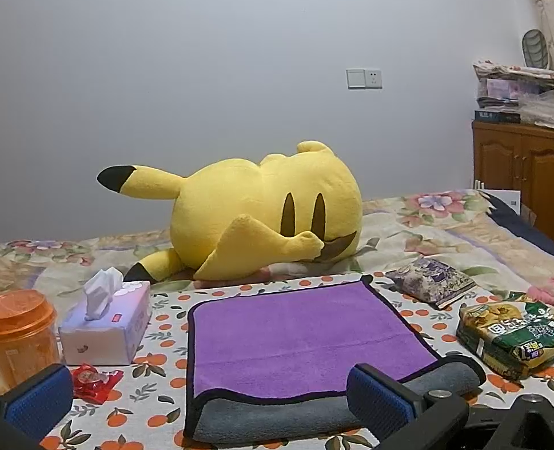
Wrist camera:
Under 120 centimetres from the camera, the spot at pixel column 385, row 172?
Nope.
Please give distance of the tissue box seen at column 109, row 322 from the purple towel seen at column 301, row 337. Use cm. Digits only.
24.8
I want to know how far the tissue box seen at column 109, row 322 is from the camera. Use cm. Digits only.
48.7
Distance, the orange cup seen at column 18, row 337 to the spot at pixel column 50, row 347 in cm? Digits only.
4.1
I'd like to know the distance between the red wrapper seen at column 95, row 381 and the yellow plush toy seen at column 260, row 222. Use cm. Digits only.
39.9
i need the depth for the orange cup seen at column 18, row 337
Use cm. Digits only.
32.4
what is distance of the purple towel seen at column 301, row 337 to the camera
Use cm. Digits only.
54.7
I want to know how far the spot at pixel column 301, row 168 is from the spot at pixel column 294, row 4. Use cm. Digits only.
129.0
